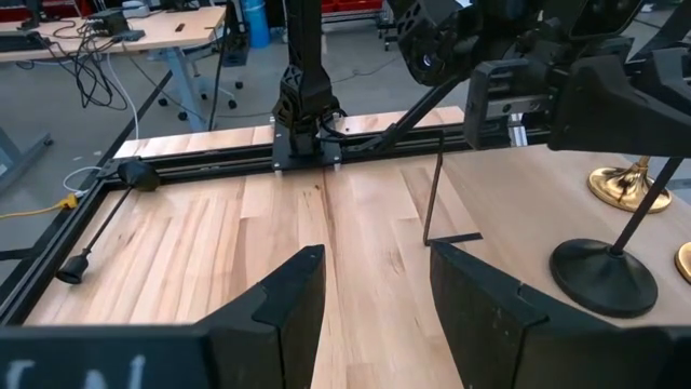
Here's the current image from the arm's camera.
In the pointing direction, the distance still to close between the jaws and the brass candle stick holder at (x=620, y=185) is 221 millimeters.
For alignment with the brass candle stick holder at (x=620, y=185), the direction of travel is right.
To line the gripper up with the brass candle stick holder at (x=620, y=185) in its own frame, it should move 250 millimeters right and 47 millimeters down.
